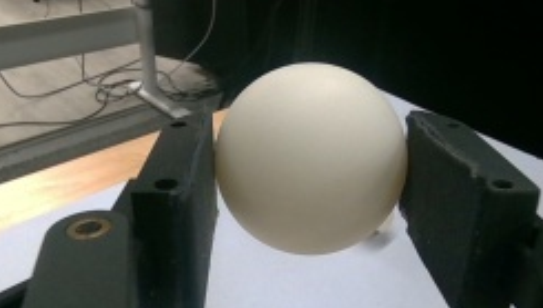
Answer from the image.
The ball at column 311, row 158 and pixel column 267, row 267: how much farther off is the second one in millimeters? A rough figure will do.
About 282 millimeters.
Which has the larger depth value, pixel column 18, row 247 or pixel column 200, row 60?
Pixel column 200, row 60.
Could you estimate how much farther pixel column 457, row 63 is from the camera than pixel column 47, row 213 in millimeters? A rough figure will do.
About 958 millimeters.
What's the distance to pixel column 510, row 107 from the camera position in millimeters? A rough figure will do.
About 1272 millimeters.
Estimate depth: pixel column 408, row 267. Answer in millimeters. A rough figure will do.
About 393 millimeters.
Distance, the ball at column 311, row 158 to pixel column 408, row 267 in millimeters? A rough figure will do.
About 325 millimeters.
